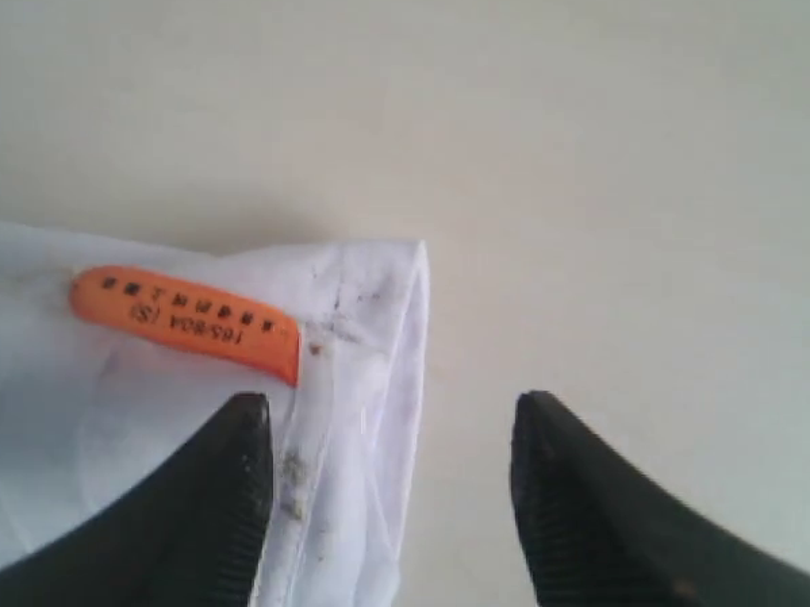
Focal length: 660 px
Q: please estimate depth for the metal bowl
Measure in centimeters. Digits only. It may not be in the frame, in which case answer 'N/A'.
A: N/A
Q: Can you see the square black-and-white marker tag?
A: No
